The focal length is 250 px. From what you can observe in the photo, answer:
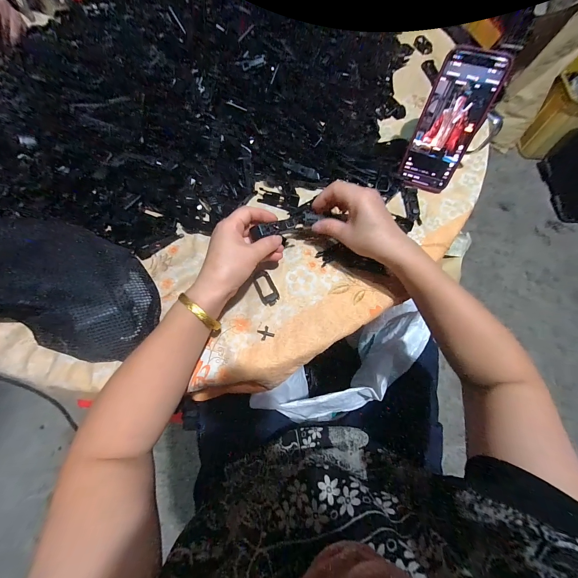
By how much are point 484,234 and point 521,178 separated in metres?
0.329

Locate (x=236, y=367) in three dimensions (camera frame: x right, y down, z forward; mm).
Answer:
(-65, 96, 309)

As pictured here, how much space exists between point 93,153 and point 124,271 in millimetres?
177

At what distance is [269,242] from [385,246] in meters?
0.131

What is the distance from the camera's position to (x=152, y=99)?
0.383 m

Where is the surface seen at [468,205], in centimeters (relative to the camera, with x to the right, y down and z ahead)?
(27.3, -12.7, 38.3)

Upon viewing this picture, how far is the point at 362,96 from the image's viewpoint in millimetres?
454

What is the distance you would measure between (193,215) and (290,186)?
155 mm

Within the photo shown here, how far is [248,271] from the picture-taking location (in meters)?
0.277

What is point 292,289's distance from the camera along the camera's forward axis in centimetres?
34.6

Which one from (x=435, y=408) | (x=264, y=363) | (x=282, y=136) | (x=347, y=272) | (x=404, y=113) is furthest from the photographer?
(x=435, y=408)

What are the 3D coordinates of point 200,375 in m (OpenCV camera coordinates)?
(-0.108, 0.106, 0.308)

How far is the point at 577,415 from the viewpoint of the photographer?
1092mm

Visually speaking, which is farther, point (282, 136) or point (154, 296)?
point (282, 136)

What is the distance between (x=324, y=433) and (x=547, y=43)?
5.175ft

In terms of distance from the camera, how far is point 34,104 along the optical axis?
34.3cm

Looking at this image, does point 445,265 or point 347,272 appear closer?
point 347,272

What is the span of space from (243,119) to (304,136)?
101 millimetres

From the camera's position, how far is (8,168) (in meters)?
0.335

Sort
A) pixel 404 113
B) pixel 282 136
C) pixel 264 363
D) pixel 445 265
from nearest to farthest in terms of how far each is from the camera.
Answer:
pixel 264 363
pixel 282 136
pixel 404 113
pixel 445 265

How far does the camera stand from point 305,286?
346 millimetres

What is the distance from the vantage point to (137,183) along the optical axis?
0.377 meters
